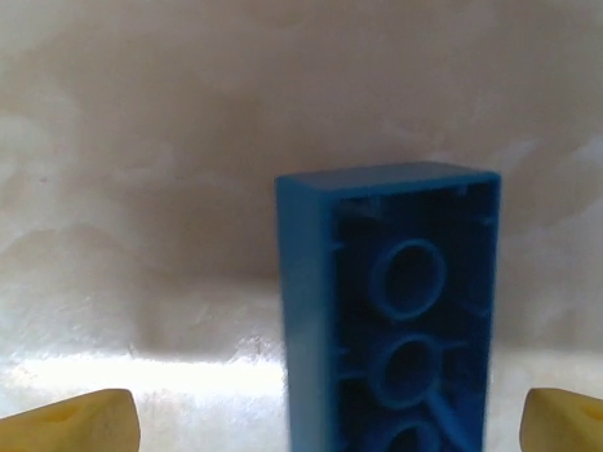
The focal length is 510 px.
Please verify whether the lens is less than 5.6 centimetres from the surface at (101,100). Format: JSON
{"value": false}
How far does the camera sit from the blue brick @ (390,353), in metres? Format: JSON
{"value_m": 0.085}
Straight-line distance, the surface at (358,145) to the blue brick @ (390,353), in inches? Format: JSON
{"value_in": 1.5}
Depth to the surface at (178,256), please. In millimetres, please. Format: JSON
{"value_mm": 106}
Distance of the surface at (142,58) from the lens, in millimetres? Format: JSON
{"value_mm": 96}
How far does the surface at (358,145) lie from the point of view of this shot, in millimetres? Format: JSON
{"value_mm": 97}
